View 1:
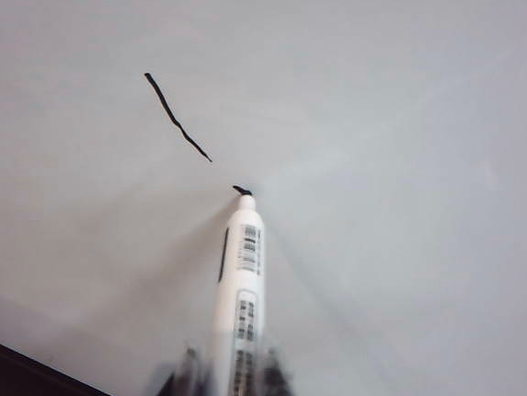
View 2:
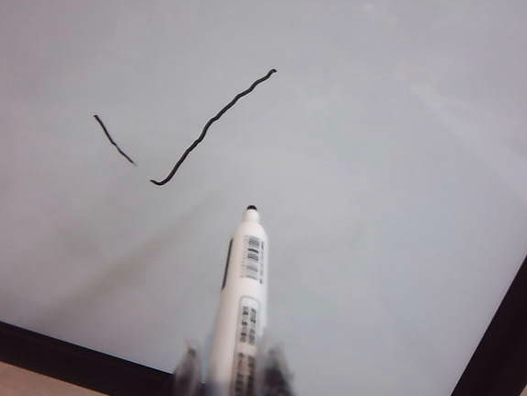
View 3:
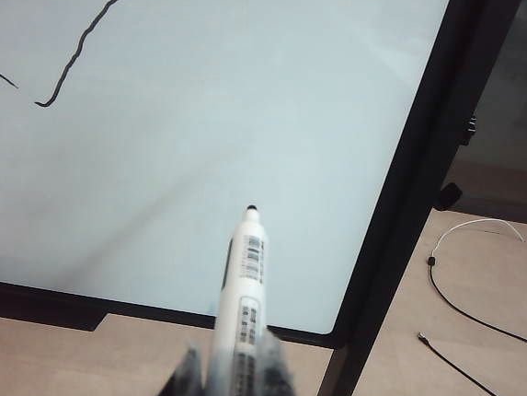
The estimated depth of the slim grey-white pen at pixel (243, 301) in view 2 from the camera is 0.114 m.
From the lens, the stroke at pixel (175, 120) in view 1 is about 0.177 m away.
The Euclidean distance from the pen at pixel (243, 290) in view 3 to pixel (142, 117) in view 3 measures 0.216 m.
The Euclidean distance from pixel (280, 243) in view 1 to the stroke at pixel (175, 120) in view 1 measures 0.069 m.
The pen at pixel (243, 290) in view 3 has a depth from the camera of 0.117 m.
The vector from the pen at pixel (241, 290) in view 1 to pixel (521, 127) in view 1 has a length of 0.103 m.
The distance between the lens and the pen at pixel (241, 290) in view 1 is 0.120 m.
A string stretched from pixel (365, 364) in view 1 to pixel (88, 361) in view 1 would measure 0.178 m.
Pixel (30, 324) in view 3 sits 1.128 m from the camera.
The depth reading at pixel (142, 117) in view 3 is 0.299 m.
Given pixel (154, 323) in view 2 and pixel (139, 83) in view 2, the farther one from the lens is pixel (154, 323) in view 2.
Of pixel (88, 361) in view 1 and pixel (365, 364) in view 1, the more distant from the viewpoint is pixel (88, 361) in view 1.
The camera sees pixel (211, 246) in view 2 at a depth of 0.314 m.
